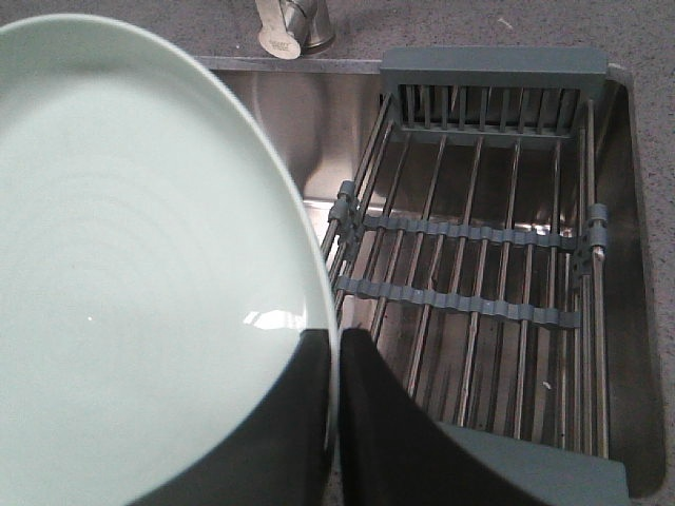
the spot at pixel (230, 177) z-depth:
15.8 centimetres
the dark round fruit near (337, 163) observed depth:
Can't see any dark round fruit
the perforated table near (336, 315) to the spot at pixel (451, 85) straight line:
Perforated table not visible
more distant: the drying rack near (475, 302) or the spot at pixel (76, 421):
The drying rack near (475, 302)
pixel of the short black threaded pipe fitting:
Not in frame
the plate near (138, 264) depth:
16.4 centimetres
